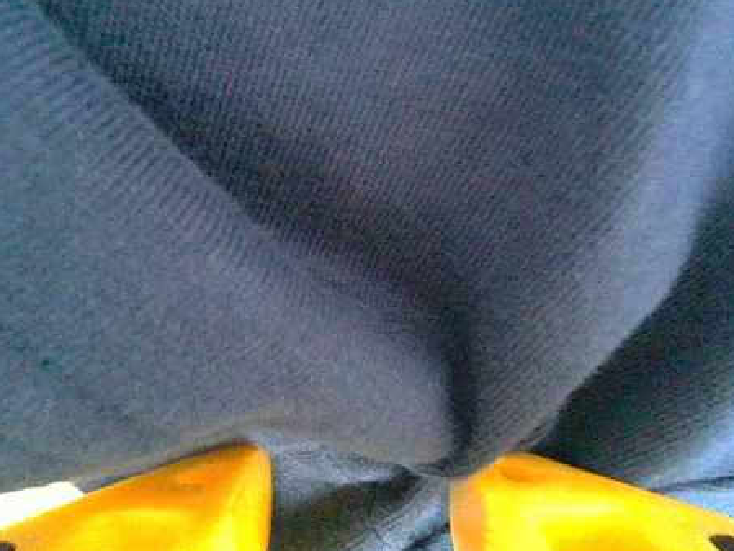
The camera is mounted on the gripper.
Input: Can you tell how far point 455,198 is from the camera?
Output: 0.070 m
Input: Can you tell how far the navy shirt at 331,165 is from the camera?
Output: 0.068 m
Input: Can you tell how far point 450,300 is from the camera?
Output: 0.074 m
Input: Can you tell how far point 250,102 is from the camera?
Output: 0.064 m
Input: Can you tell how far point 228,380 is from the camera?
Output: 0.070 m
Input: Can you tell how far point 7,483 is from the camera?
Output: 0.071 m
